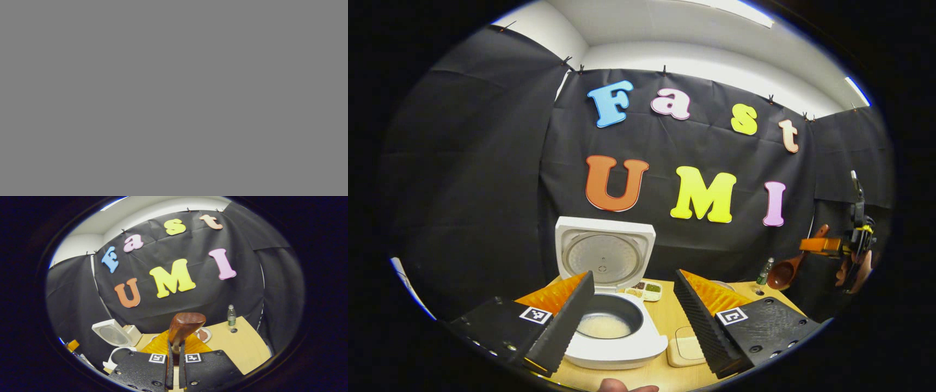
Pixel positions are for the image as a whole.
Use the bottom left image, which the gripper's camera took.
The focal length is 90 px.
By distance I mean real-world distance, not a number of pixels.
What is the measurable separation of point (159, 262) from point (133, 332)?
0.761m

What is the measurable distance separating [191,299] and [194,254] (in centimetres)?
44.1

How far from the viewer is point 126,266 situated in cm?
76.5

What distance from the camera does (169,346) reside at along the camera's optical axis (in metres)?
0.089

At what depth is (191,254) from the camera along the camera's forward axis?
672 mm

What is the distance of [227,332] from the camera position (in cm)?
50.1

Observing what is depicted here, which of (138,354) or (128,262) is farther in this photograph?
(128,262)

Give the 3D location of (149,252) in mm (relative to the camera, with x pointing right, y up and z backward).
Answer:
(-244, 462, -718)

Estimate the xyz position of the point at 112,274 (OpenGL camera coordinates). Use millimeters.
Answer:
(-713, 278, -793)

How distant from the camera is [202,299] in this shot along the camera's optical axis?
0.722 meters

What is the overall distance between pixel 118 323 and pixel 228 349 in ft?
2.166

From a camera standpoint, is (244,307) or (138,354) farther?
(244,307)

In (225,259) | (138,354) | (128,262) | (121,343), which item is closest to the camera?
(138,354)

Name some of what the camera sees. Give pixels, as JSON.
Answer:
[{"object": "table", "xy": [244, 345]}]

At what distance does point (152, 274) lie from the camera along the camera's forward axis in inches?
29.81

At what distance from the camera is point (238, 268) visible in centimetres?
60.3

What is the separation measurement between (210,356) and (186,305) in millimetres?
705

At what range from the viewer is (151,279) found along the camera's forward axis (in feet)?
2.522
